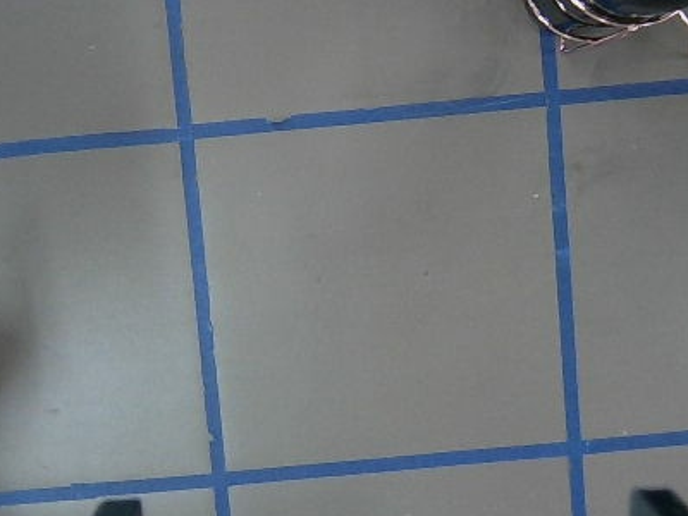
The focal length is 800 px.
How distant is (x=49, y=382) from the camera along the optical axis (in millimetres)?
544

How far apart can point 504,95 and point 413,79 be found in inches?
2.41

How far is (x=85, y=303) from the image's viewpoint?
21.12 inches

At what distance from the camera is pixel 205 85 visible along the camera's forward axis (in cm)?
51.8

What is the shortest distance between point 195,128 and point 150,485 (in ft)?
0.812

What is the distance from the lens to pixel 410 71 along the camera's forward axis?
519 millimetres

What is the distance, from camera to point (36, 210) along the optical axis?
0.527m

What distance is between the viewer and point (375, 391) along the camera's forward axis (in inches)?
21.58

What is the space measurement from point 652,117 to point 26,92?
0.415m

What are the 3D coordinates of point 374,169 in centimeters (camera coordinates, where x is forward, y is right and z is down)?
(52.8, 2.0, -5.9)

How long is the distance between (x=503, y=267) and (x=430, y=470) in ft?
0.487

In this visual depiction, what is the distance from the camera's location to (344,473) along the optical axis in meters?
0.556

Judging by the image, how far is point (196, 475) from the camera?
1.818 ft

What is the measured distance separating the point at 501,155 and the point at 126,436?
0.318 m

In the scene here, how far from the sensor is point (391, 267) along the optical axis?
537 mm

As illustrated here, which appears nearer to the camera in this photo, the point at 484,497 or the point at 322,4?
the point at 322,4

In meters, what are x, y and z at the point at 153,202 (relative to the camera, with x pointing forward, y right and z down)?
(0.528, -0.127, -0.037)

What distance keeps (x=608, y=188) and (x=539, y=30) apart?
4.51 inches

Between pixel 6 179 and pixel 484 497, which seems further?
pixel 484 497

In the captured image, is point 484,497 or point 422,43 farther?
point 484,497

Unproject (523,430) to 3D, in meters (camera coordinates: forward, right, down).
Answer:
(0.554, 0.123, 0.118)
